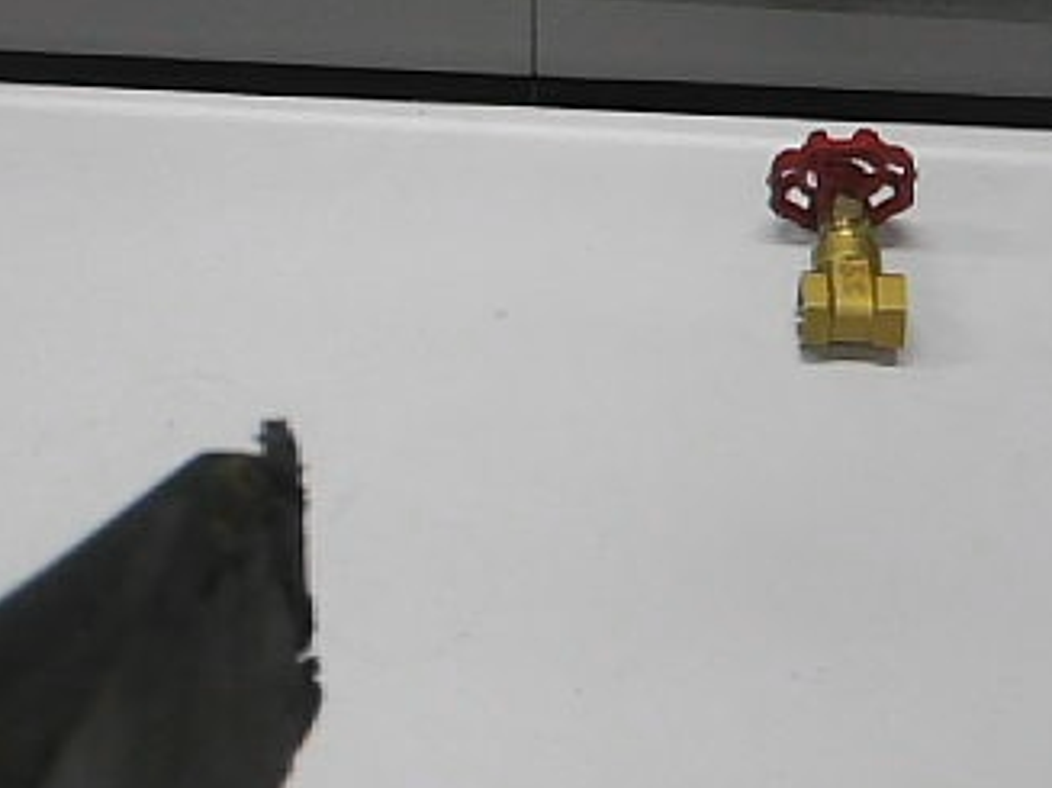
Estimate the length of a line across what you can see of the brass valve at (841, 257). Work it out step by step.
Real size ≈ 7.2 cm
Opposite edges: (841, 139), (841, 345)
Apparent size = 345 - 139 = 206 px
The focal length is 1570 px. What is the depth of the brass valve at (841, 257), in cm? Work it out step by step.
Depth = focal length · real size / apparent size = 1570 · 7.2 / 206 = 54.9 cm
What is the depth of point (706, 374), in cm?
50.6
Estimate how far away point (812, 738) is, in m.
0.40
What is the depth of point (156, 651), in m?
0.09
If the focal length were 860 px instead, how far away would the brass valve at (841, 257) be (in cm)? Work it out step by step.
Depth = focal length · real size / apparent size = 860 · 7.2 / 206 = 30.1 cm
